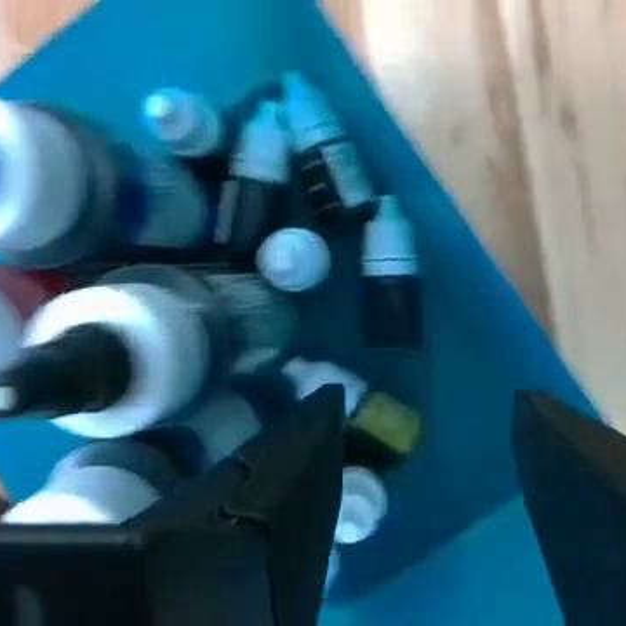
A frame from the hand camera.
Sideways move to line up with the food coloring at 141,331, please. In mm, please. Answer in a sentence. Measured sideways from the fingers, the position of the food coloring at 141,331 is 59 mm left.
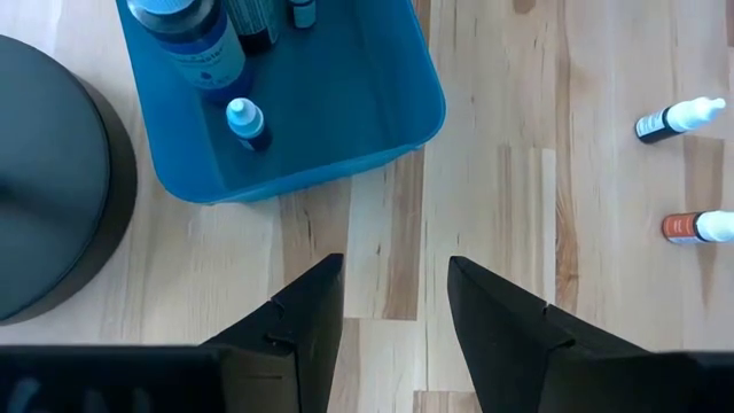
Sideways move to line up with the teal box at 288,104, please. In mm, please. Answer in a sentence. Measured sideways from the fingers, the position of the teal box at 288,104 is 61 mm left.
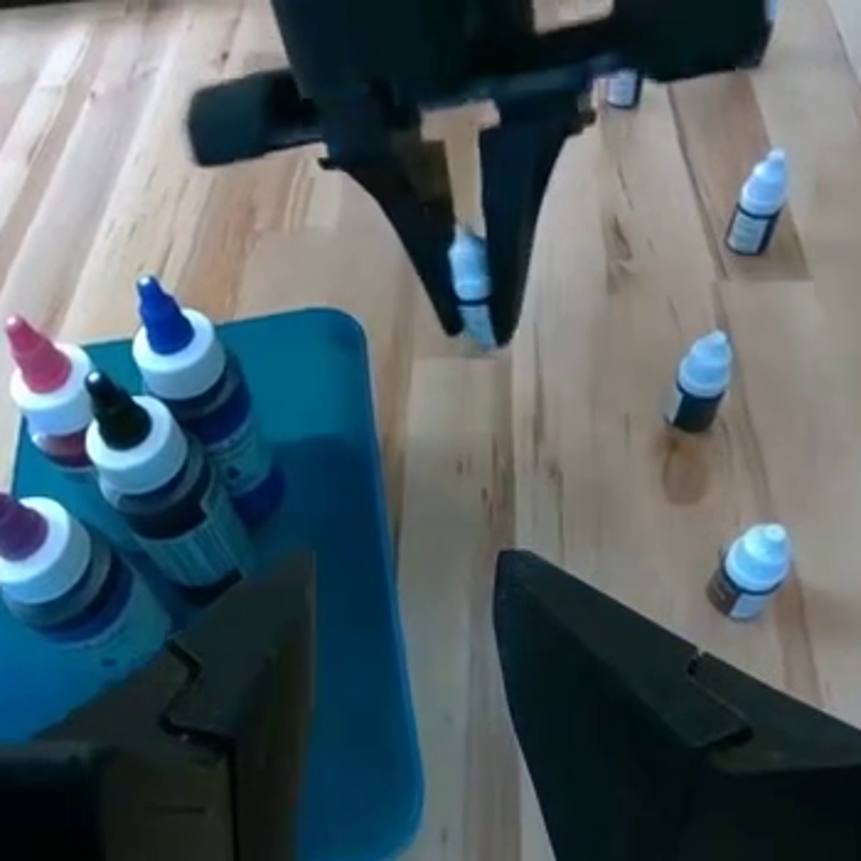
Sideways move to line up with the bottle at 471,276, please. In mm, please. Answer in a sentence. Measured sideways from the fingers, the position of the bottle at 471,276 is 33 mm right.
